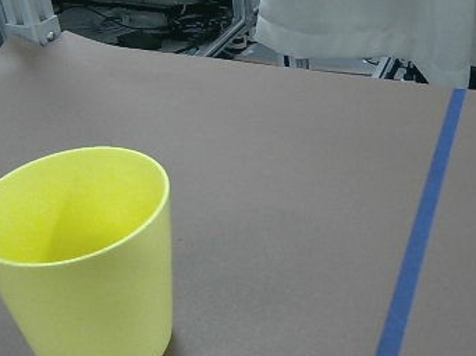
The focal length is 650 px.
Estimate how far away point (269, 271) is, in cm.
34.6
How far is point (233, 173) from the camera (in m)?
0.430
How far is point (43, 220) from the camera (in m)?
0.294
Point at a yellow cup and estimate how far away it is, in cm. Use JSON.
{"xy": [71, 237], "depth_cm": 30.5}
